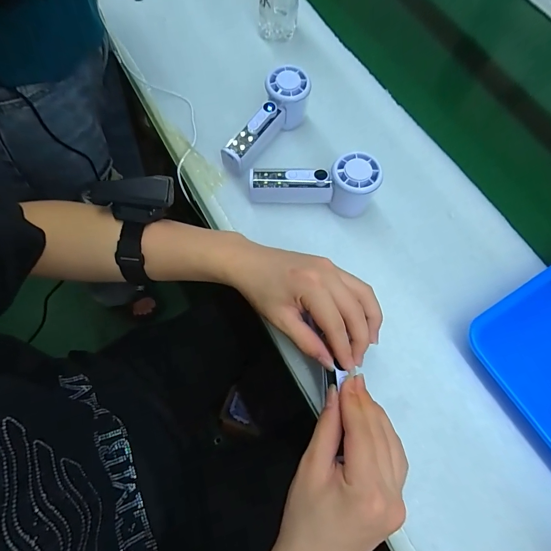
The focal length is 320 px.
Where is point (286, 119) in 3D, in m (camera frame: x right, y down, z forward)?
(0.014, -0.209, 0.431)

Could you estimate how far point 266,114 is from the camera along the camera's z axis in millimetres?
405

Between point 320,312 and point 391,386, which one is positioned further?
point 391,386

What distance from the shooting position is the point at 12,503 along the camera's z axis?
8.81 inches

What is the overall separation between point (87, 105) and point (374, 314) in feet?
1.586

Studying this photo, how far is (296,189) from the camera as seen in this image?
38.6cm

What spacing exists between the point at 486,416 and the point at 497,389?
36 millimetres

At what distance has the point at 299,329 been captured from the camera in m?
0.289

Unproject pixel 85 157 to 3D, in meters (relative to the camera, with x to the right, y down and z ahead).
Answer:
(-0.285, -0.177, 0.484)

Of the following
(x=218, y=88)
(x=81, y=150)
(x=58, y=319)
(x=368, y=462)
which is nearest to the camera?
(x=368, y=462)

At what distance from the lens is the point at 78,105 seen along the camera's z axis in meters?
0.439

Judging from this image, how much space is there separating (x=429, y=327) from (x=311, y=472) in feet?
0.697

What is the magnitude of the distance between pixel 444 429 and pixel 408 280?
16.6 cm

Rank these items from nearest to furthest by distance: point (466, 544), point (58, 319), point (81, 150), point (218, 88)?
point (466, 544) < point (81, 150) < point (218, 88) < point (58, 319)

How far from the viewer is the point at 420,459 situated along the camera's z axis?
32.4 centimetres

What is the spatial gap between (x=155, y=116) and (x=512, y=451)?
1.969ft

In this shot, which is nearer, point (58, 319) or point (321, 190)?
point (321, 190)

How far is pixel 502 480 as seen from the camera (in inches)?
12.70

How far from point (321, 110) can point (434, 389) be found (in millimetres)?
452

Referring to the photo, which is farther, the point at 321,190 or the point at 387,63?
the point at 387,63

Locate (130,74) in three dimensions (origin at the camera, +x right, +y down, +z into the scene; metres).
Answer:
(-0.200, -0.276, 0.444)

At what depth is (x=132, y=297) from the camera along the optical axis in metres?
1.009

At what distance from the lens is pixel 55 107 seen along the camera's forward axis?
1.355 feet
